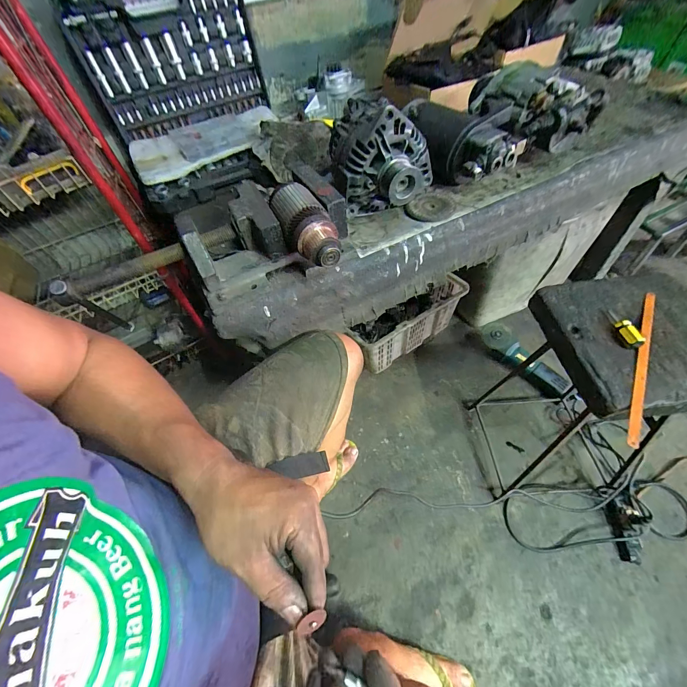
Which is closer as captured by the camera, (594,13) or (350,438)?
(350,438)

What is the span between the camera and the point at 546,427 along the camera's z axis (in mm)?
900

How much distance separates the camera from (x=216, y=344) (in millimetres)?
1000

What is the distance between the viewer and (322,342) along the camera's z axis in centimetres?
52.9

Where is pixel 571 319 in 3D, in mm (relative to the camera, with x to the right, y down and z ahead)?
(373, -39, 532)

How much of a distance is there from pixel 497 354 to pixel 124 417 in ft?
3.234

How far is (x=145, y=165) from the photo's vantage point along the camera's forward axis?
0.727 metres

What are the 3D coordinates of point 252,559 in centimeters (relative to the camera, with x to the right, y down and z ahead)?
(-7.0, 16.5, 24.8)

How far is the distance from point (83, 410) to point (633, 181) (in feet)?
3.882

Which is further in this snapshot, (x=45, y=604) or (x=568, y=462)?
(x=568, y=462)

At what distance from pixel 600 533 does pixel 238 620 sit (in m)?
0.845

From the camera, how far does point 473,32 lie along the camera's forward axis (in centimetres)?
88.8

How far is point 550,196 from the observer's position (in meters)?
0.671

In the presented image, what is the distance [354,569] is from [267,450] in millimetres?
500

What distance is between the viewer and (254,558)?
24.8cm

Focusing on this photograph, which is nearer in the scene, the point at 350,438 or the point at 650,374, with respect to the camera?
the point at 650,374

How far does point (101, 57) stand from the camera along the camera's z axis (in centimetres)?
68.2

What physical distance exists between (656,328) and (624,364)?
4.30 inches

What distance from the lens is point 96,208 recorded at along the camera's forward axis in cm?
88.9

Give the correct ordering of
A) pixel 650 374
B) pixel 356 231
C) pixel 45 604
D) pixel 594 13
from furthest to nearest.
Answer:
pixel 594 13
pixel 356 231
pixel 650 374
pixel 45 604

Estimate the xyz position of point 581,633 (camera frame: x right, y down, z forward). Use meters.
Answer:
(0.481, 0.588, 0.657)

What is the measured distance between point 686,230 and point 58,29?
193.3 cm

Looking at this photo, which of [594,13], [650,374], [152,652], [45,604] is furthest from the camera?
[594,13]
